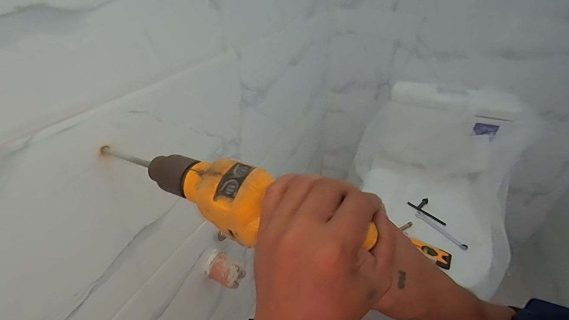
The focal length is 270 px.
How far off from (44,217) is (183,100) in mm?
229

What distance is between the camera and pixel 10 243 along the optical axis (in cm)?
27.4

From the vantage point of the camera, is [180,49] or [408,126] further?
[408,126]

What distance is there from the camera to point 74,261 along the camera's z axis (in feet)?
1.109

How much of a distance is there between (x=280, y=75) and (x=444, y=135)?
64.6 centimetres

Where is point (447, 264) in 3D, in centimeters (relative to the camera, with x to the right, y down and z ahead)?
(37.9, 24.4, 63.4)

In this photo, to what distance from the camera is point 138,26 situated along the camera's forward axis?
0.336m

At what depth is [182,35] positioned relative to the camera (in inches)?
15.54

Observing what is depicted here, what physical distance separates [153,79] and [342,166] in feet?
3.310

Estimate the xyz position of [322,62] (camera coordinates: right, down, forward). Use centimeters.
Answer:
(14.6, -37.2, 103.5)

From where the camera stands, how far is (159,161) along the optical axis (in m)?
0.290

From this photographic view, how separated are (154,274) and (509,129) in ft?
3.177

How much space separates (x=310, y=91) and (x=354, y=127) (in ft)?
0.758

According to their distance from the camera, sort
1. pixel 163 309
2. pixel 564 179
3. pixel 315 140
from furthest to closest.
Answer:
pixel 315 140 > pixel 564 179 > pixel 163 309

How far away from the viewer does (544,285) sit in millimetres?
1086

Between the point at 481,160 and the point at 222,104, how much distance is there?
2.820 feet

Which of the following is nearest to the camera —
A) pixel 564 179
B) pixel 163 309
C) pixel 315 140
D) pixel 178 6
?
pixel 178 6

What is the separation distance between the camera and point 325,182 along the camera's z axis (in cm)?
20.1

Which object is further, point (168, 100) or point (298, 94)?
point (298, 94)

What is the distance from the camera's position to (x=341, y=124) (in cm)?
113.5

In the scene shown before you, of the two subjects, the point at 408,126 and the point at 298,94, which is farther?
the point at 298,94

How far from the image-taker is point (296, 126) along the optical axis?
4.084 ft

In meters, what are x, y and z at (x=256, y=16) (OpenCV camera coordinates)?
(-0.108, -0.558, 1.053)
